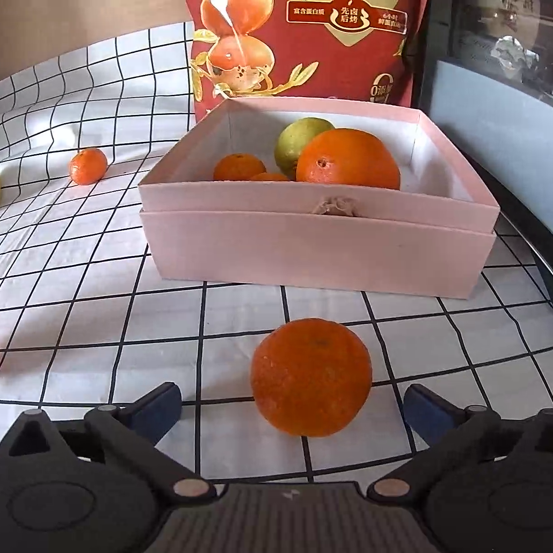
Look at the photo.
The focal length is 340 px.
In a vertically flipped version of this photo, is the pink box seen at <425, 237> on the left or right? -> right
If someone viewed this photo upside down, would the red egg package look higher than the yellow-green pear-shaped fruit seen at <294, 138> to them? -> no
Which side of centre, right or left, is the only one the part of the pink box seen at <425, 237> is absent from? -> left
If the camera may only move in a straight line, which of the red egg package or the bigger orange seen at <311, 369> is the longer trip to bump? -> the red egg package
